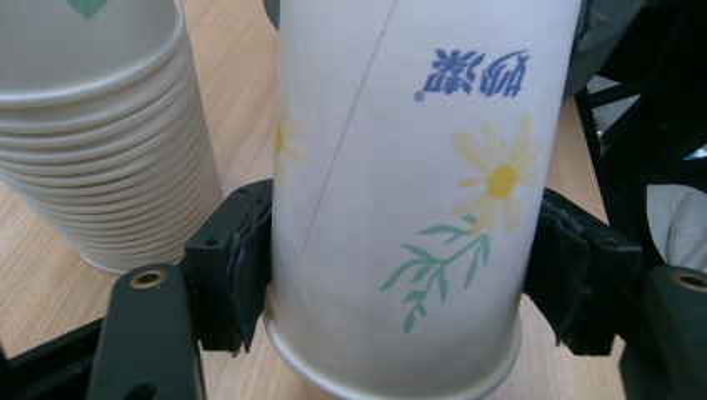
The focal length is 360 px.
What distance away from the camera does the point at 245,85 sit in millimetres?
254

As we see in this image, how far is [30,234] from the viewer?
17.1 centimetres

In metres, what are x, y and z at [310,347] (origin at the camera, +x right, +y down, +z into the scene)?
(-0.010, 0.033, 0.081)

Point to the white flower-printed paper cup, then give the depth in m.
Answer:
[401, 192], 0.063 m

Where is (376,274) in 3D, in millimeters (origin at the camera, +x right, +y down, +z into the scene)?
(4, 14, 68)

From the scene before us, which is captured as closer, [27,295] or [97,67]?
[97,67]

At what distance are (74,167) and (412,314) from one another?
10.7cm

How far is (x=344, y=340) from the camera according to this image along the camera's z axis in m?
0.076

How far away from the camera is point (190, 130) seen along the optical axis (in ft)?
0.435

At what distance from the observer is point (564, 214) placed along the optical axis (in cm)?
7.9

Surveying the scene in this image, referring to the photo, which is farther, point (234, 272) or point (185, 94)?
point (185, 94)

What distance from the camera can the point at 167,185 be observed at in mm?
135

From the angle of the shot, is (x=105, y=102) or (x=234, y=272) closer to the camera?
(x=234, y=272)

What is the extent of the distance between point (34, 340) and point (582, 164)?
0.329 m

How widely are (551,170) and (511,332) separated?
0.664ft

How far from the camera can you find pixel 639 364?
2.45 inches

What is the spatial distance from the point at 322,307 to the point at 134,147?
0.083 meters

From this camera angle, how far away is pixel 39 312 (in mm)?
153
